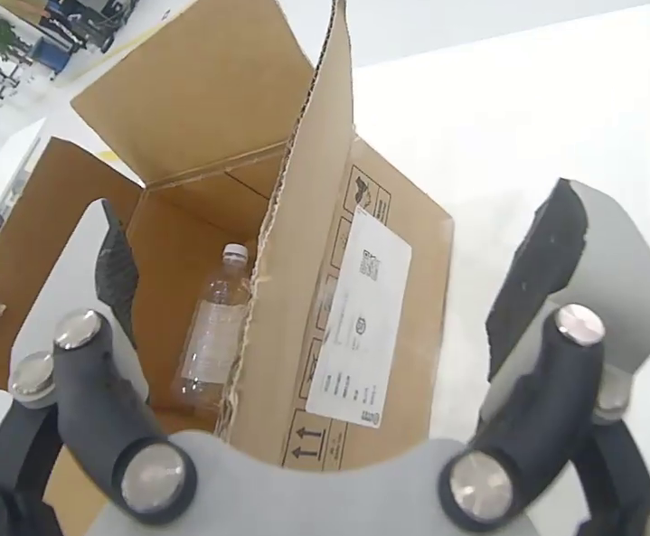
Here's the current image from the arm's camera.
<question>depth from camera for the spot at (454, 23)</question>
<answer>1.333 m</answer>
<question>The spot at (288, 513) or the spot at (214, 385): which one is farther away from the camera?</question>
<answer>the spot at (214, 385)</answer>
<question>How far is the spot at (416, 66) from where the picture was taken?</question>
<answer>0.483 m</answer>
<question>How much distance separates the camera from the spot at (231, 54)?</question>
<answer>0.272 m</answer>
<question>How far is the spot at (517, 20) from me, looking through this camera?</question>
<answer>1.165 m</answer>
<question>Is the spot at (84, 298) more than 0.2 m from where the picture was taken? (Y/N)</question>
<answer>N</answer>
